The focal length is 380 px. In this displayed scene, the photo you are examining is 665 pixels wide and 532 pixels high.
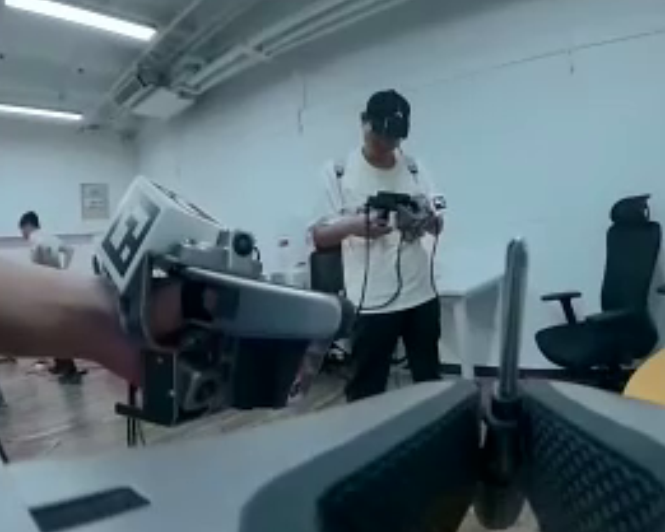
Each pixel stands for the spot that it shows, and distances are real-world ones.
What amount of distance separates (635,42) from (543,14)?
0.666 m

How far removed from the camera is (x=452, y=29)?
2.387 m

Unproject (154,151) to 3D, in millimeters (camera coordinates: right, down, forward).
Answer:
(-2784, -1602, 6024)

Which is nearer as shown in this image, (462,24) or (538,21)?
(538,21)

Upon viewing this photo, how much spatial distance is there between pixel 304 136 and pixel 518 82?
205.9 cm

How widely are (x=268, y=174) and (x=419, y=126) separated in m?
1.808

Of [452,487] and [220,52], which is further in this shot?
[220,52]

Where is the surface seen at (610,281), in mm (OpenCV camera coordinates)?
(1475, 140, 1730)

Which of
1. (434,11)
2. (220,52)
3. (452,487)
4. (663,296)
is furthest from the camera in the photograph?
(220,52)

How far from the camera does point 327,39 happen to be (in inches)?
129.78

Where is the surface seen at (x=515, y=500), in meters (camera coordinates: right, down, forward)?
(0.047, 0.073, 0.100)

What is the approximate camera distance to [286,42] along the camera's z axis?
120.46 inches

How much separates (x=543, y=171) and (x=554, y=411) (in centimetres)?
239.1

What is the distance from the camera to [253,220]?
4212 millimetres

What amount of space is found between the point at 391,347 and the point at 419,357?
0.476 ft

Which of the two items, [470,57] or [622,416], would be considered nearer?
[622,416]

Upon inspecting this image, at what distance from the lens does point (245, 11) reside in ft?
11.713

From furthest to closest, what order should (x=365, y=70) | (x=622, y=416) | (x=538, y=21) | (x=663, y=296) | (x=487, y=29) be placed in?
(x=365, y=70) → (x=487, y=29) → (x=538, y=21) → (x=663, y=296) → (x=622, y=416)

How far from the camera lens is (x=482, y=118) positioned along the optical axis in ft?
7.558

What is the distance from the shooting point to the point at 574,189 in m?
1.925

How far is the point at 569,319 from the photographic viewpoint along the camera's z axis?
191.9 cm

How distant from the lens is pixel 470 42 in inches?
90.47

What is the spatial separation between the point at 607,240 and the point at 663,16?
1469 mm
